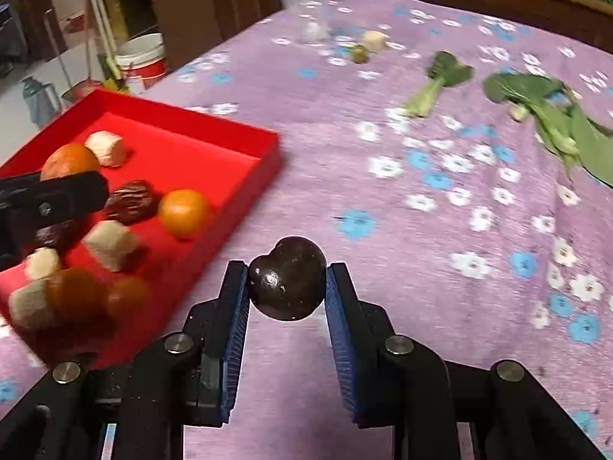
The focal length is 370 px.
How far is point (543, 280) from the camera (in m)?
0.20
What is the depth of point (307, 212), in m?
0.27
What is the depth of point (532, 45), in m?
0.46
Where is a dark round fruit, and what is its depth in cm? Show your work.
Pixel: (287, 278)
Edges: (287, 237), (287, 321)
Apparent span = 321 - 237 = 84 px
Physical span ≈ 2.8 cm
Depth = focal length × physical span / apparent span = 370 × 2.8 / 84 = 12.3 cm
